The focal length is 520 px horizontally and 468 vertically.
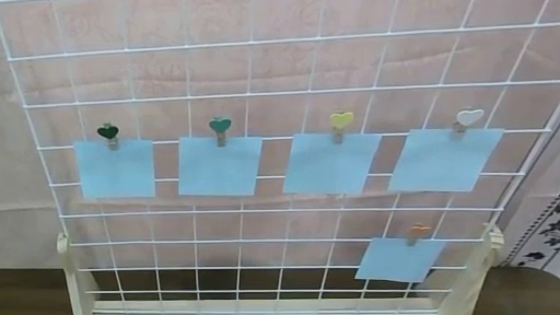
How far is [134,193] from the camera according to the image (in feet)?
1.718

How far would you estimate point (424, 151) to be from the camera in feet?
1.727

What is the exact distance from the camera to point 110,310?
0.647m

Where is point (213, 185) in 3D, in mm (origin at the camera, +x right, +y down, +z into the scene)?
(-64, 29, 522)

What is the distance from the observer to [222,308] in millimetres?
665

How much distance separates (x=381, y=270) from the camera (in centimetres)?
62.6

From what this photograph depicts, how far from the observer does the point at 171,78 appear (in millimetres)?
542

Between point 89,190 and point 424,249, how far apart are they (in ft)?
1.204

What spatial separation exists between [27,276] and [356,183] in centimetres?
53.8

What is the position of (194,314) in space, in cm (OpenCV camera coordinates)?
(-10.5, 22.6, 65.9)

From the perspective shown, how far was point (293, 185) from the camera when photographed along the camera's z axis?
21.03 inches

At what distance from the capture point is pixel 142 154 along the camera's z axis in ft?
1.627

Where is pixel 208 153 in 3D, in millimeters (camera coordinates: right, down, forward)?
(-66, -5, 498)

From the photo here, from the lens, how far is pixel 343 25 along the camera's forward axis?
526 millimetres
